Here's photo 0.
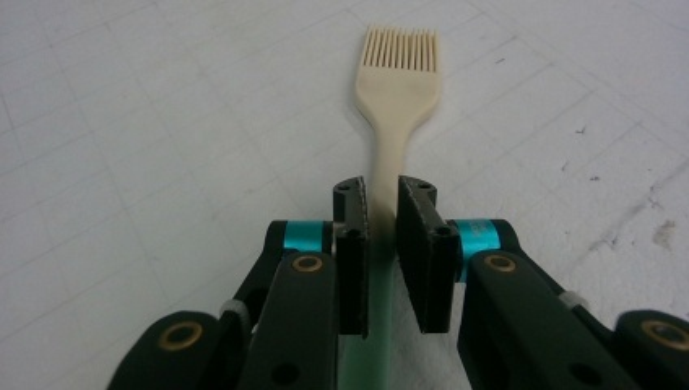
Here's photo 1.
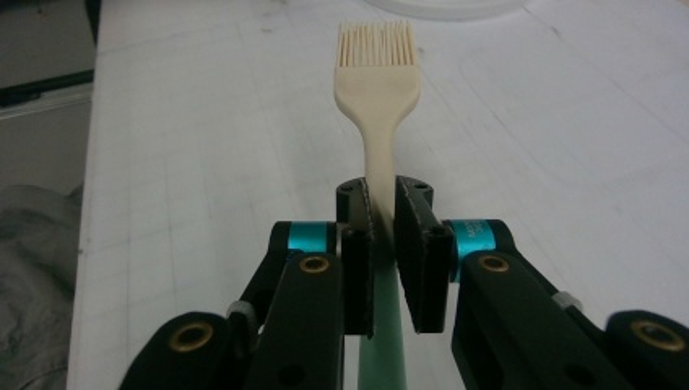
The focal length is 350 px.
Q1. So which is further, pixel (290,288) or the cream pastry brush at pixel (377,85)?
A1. the cream pastry brush at pixel (377,85)

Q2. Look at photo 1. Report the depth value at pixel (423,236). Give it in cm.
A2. 7.7 cm

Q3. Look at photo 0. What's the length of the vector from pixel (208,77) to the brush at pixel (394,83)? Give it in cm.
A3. 7.5 cm

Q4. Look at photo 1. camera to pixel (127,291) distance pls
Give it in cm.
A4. 18.4 cm

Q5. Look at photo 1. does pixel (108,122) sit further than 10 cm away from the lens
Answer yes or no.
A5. yes

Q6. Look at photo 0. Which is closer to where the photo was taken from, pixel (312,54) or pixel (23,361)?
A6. pixel (23,361)

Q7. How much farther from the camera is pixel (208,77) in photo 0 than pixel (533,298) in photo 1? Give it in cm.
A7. 8.3 cm

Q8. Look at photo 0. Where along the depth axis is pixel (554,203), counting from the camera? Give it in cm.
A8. 11.4 cm

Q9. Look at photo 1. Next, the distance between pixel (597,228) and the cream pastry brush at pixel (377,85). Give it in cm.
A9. 15.2 cm

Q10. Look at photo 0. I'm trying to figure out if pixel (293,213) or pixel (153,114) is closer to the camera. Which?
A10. pixel (293,213)

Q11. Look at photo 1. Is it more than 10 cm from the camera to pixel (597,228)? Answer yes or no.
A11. yes

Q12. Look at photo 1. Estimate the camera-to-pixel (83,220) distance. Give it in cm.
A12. 21.1 cm

